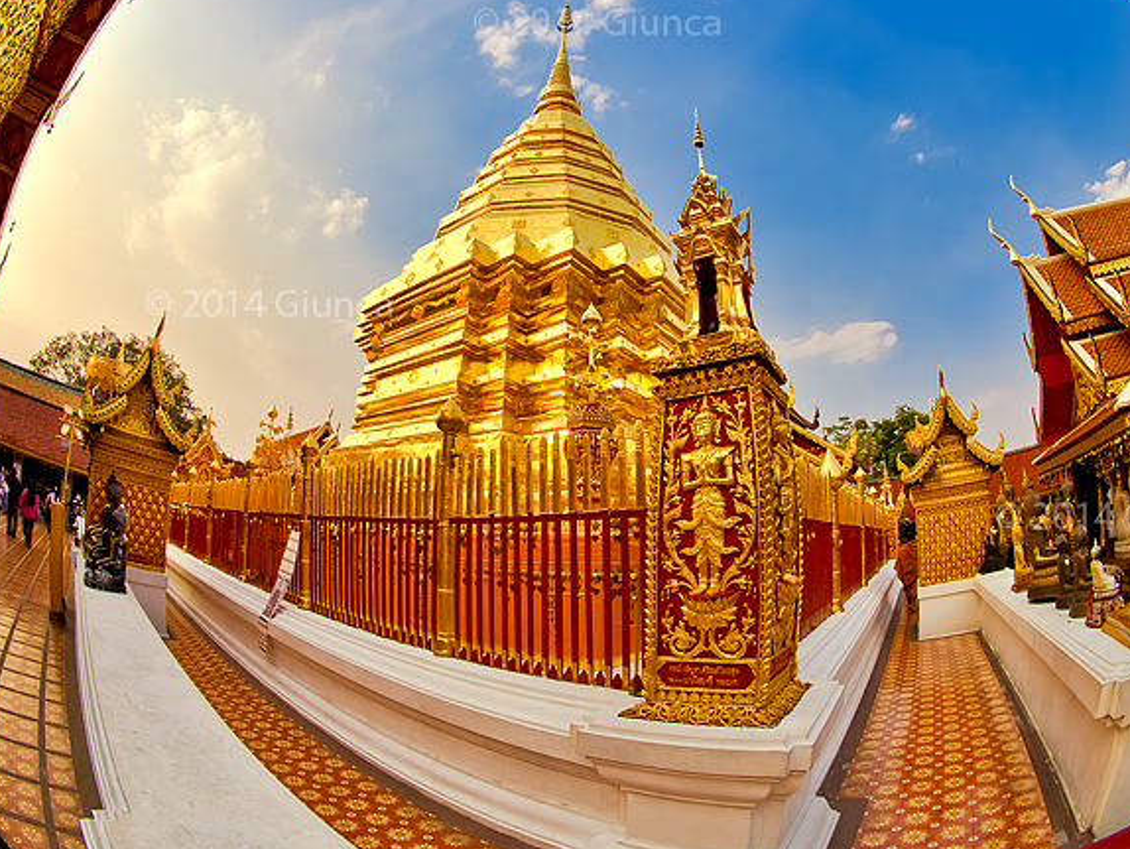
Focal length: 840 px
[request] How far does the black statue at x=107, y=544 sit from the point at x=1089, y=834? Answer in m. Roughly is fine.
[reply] About 5.2m
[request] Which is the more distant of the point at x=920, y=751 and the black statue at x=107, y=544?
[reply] The black statue at x=107, y=544
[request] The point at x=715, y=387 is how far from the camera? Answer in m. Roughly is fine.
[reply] About 4.3m
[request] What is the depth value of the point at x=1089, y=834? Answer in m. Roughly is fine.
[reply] About 3.8m
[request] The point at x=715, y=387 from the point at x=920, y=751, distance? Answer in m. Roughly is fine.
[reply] About 2.0m
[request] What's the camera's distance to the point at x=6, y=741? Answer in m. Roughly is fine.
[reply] About 4.3m
